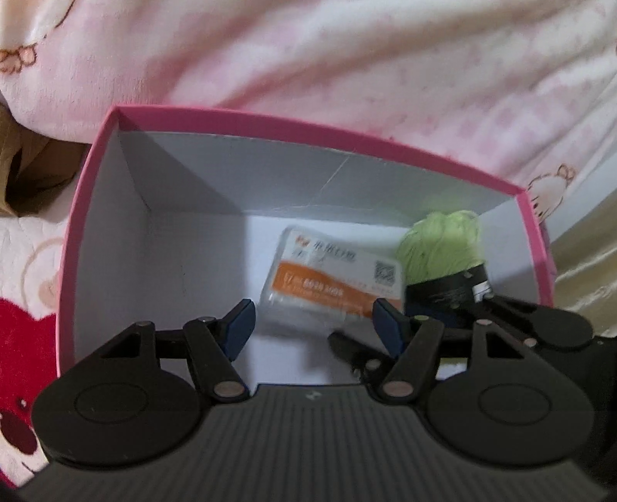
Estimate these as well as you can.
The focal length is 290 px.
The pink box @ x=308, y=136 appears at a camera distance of 5.1in.
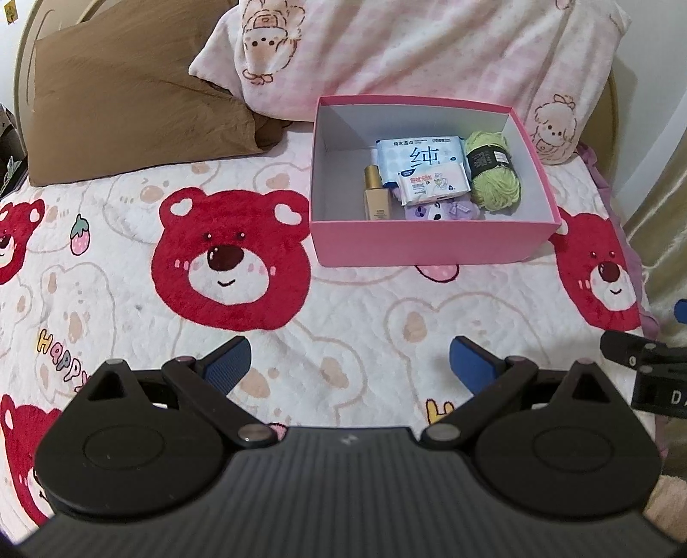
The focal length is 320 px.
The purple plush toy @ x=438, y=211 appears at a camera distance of 15.1in.
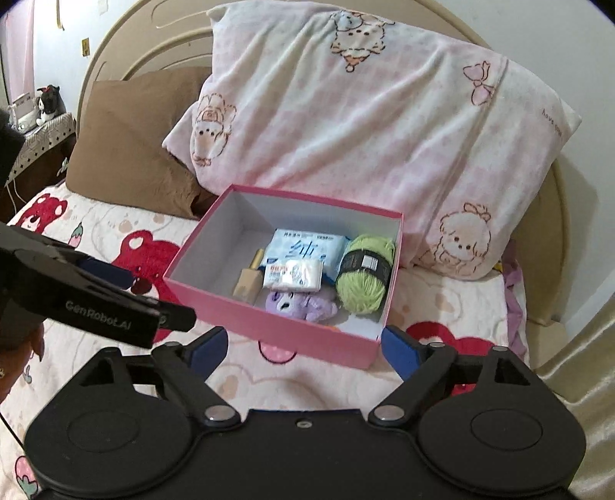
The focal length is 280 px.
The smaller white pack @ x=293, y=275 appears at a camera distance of 15.5in.
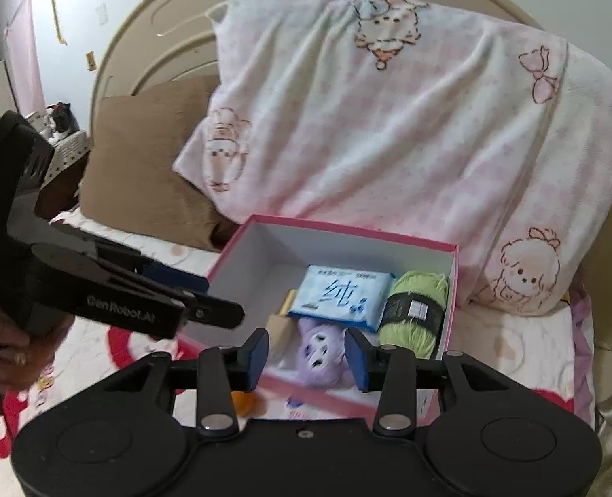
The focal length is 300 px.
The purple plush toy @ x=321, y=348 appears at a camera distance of 13.5in.
